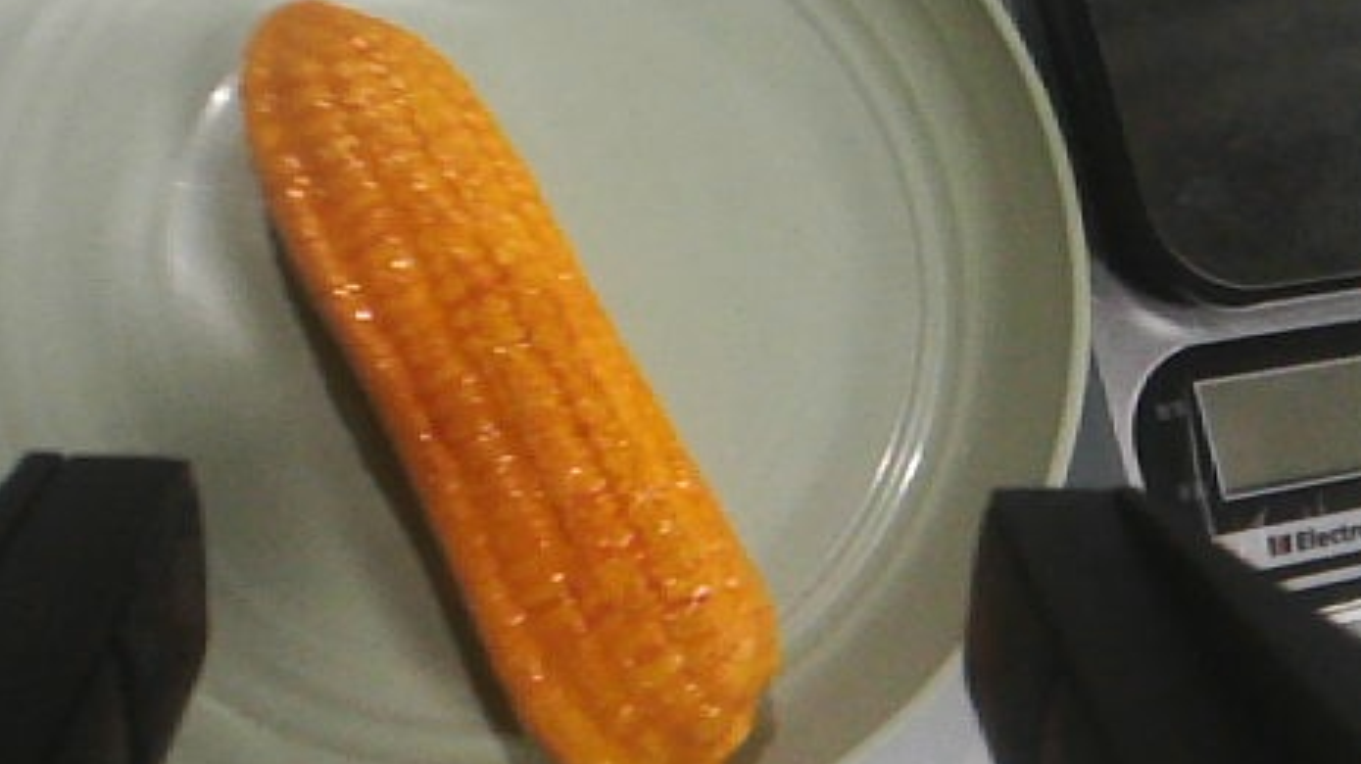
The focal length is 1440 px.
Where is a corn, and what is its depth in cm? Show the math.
Location: (621, 615)
Endpoints: (397, 445), (612, 328)
Size in pixels = sqrt((612 - 397)**2 + (445 - 328)**2) = 245 px
Real size ~ 3.7 cm
Distance = focal length * real size / size in pixels = 1440 * 3.7 / 245 = 21.7 cm
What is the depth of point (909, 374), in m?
0.265
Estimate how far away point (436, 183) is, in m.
0.223
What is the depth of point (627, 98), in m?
0.273
